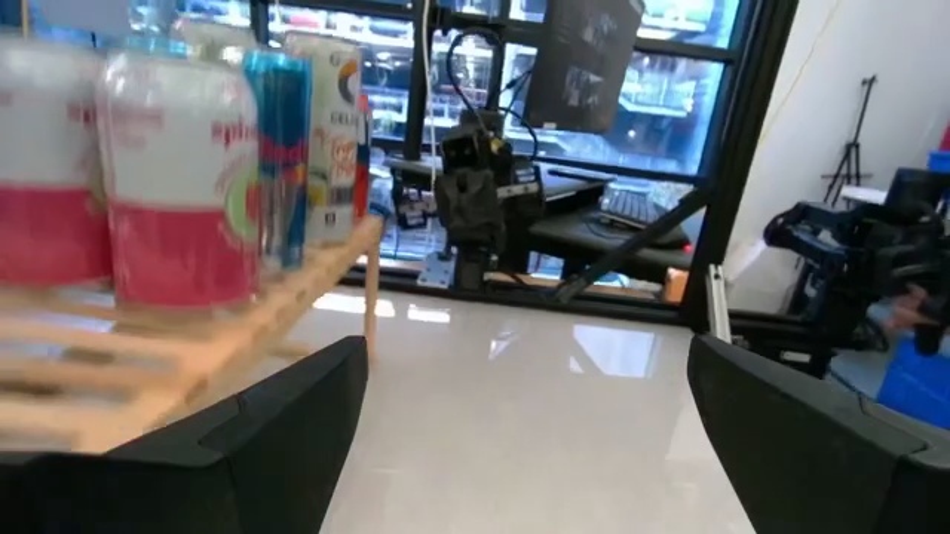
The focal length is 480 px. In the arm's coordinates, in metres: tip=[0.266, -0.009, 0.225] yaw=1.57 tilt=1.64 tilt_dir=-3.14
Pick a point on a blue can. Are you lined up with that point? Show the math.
Blue can: pixel (278, 73)
Going straight down, the gripper lands: below the image
Offset right in the image ≈ -0.133 m
Offset up in the image ≈ 0.188 m
Image right, in the arm's axes = (cos(yaw), sin(yaw)) = (cos(1.57), sin(1.57)) = (0.001, 1.000)
Image up, in the arm's axes = (-sin(yaw), cos(yaw)) = (-1.000, 0.001)
Move = offset right * image right + offset up * image up = -0.133 * (0.001, 1.000) + 0.188 * (-1.000, 0.001) = (-0.188, -0.133) m
New position = tip + move = (0.266, -0.009) + (-0.188, -0.133) = (0.078, -0.142) m
Length of the move = sqrt((-0.188)^2 + (-0.133)^2) = 0.230 m
Lined up (within 0.02 m)? 0.230 >= 0.02, so no
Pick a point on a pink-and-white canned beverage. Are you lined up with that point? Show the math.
Pink-and-white canned beverage: pixel (180, 110)
Going straight down, the gripper lands: below the image
Offset right in the image ≈ -0.144 m
Offset up in the image ≈ 0.113 m
Image right, in the arm's axes = (cos(yaw), sin(yaw)) = (cos(1.57), sin(1.57)) = (0.001, 1.000)
Image up, in the arm's axes = (-sin(yaw), cos(yaw)) = (-1.000, 0.001)
Move = offset right * image right + offset up * image up = -0.144 * (0.001, 1.000) + 0.113 * (-1.000, 0.001) = (-0.113, -0.144) m
New position = tip + move = (0.266, -0.009) + (-0.113, -0.144) = (0.153, -0.153) m
Length of the move = sqrt((-0.113)^2 + (-0.144)^2) = 0.183 m
Lined up (within 0.02 m)? 0.183 >= 0.02, so no
